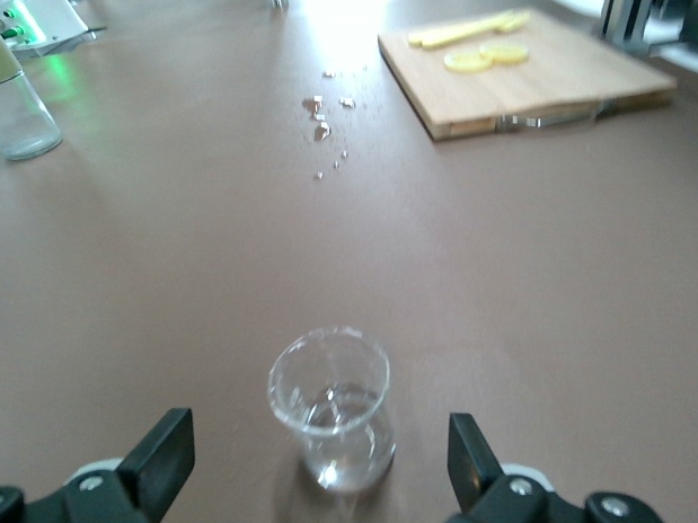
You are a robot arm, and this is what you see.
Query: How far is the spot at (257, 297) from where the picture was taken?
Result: 29.1 centimetres
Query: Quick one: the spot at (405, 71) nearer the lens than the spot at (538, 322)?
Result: no
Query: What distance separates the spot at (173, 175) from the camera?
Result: 43.6 centimetres
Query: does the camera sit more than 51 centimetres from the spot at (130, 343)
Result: no
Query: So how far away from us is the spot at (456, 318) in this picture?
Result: 25.6 centimetres
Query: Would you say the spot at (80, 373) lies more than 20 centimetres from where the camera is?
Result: yes
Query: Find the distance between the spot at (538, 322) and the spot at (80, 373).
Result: 27.0 centimetres
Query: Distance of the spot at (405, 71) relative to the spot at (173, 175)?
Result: 29.4 centimetres
